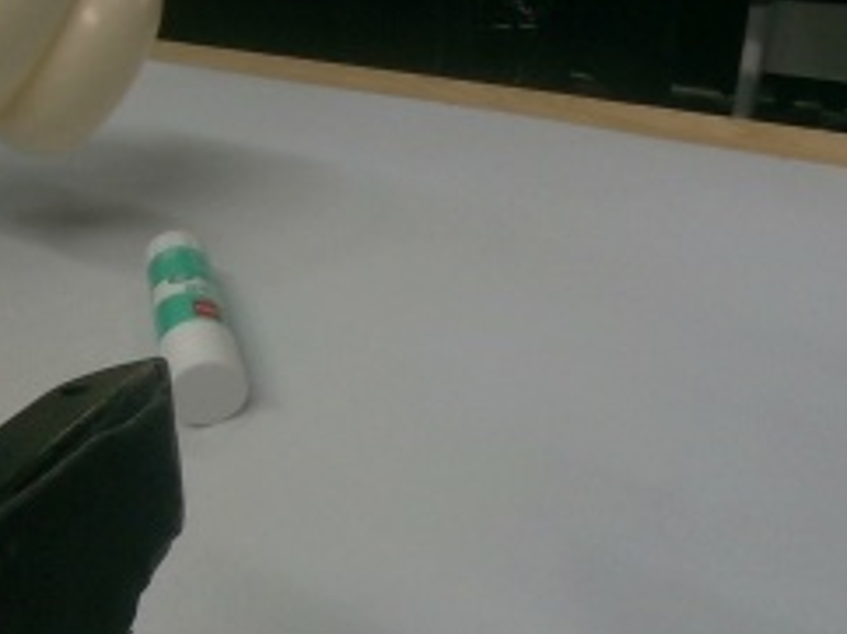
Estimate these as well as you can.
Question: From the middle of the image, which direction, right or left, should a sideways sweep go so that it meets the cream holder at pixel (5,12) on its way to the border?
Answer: Left

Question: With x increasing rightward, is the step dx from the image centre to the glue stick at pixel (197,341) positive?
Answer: No

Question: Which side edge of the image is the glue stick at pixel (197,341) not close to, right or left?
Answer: Right

